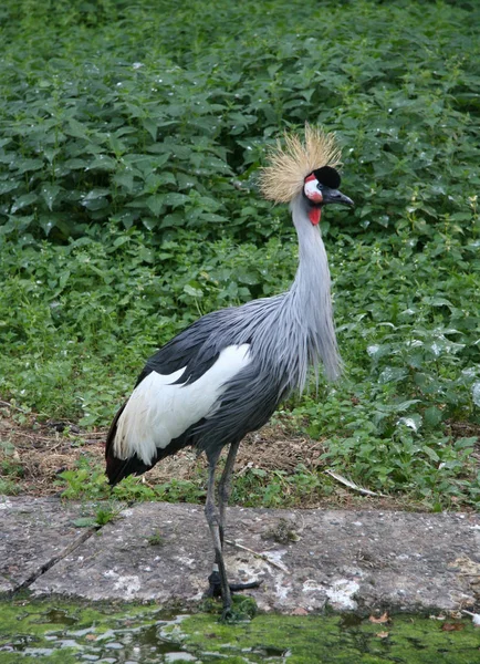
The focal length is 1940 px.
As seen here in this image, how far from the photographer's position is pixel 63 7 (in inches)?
845

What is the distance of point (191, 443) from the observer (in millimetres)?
8266

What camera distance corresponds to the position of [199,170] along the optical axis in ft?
46.3

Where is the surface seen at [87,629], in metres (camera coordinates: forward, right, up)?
(7.27, -0.57, -1.11)

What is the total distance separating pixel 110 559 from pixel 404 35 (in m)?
9.70

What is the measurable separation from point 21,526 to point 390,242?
529 cm

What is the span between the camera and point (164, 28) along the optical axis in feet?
61.6

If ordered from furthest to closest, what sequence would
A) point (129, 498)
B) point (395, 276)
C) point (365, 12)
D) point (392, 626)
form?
point (365, 12)
point (395, 276)
point (129, 498)
point (392, 626)

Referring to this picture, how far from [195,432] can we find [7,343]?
432 centimetres

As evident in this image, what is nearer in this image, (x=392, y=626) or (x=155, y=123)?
(x=392, y=626)

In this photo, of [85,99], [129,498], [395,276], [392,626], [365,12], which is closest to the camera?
[392,626]

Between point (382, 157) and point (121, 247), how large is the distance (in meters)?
1.95

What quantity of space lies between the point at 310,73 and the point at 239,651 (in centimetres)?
861

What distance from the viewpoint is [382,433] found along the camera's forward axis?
32.3 feet

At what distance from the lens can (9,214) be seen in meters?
14.2

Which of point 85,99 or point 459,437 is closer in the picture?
point 459,437

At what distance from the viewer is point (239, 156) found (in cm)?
1556

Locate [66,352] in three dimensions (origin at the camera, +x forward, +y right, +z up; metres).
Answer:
(11.91, -1.06, -0.13)

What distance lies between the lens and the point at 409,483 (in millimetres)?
9273

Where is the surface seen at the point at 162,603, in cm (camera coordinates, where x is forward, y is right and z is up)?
(758, -30, -106)

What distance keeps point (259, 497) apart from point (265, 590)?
157 centimetres

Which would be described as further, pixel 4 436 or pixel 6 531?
pixel 4 436

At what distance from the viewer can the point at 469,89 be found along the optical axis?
15891 millimetres
